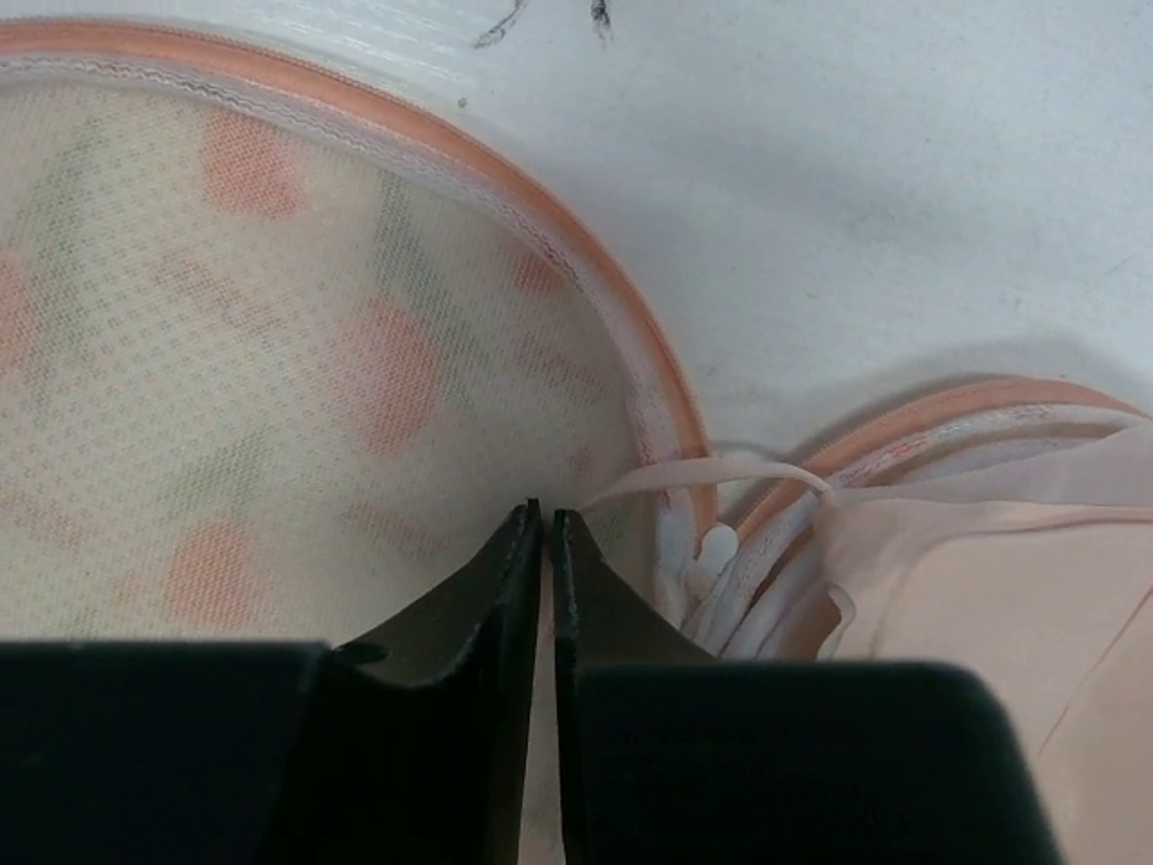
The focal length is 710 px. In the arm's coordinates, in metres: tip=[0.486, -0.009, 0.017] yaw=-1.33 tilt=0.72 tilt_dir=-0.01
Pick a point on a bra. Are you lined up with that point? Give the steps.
Bra: pixel (1009, 595)
Where the gripper would land if lowered straight down: (542, 514)
Error right in the image ≈ 0.101 m
Error up in the image ≈ -0.018 m
Image right, in the arm's axes = (cos(yaw), sin(yaw)) = (cos(-1.33), sin(-1.33)) = (0.238, -0.971)
Image up, in the arm's axes = (-sin(yaw), cos(yaw)) = (0.971, 0.238)
Move = error right * image right + error up * image up = 0.101 * (0.238, -0.971) + (-0.018) * (0.971, 0.238) = (0.007, -0.102) m
Goal = tip + move = (0.486, -0.009) + (0.007, -0.102) = (0.493, -0.111) m
Length of the move = sqrt(0.007^2 + (-0.102)^2) = 0.102 m
Lined up (within 0.02 m)? 0.102 >= 0.02, so no
